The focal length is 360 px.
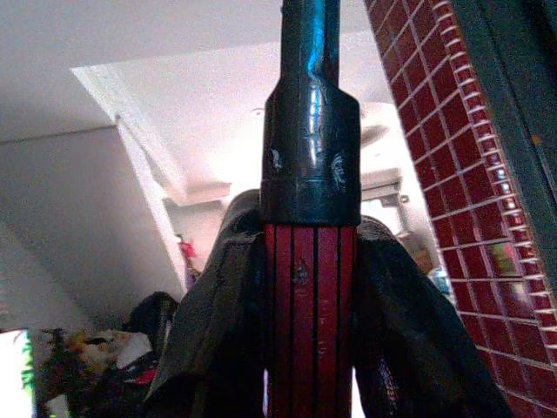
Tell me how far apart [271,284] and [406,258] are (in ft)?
0.091

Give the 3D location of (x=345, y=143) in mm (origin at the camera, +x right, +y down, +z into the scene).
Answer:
(13, -13, 72)

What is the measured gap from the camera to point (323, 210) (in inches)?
2.73

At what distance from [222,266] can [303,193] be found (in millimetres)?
21

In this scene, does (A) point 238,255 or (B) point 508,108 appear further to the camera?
(B) point 508,108

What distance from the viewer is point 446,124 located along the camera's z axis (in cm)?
53.3

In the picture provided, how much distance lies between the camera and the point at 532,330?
1.411 feet

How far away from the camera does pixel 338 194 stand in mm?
70

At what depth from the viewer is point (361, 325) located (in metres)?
0.069

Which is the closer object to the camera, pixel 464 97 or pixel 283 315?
pixel 283 315

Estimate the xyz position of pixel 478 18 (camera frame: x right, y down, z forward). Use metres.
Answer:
(0.290, -0.278, 0.515)

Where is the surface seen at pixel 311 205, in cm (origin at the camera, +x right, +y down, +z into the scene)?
(0.6, -0.1, 6.9)

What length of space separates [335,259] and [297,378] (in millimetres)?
26

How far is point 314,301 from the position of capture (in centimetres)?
7.1

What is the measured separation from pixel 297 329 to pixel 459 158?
52.1 cm

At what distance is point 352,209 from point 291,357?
3.3 cm

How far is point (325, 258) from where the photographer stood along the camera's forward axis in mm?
70

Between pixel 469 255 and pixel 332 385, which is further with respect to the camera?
pixel 469 255

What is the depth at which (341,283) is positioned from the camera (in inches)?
2.79

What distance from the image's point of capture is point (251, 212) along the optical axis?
0.082m

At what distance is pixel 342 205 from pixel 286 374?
37 millimetres
